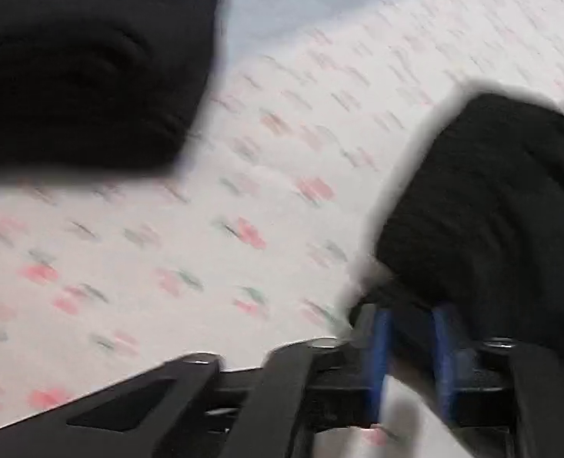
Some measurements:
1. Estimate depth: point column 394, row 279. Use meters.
0.196 meters
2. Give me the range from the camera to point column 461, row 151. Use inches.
8.1 inches
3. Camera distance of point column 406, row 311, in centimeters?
18.5 centimeters
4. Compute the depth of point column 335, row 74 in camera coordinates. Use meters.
0.354 meters
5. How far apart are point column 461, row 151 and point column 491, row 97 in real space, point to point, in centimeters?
3.8 centimeters
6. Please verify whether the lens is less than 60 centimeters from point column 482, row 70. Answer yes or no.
yes
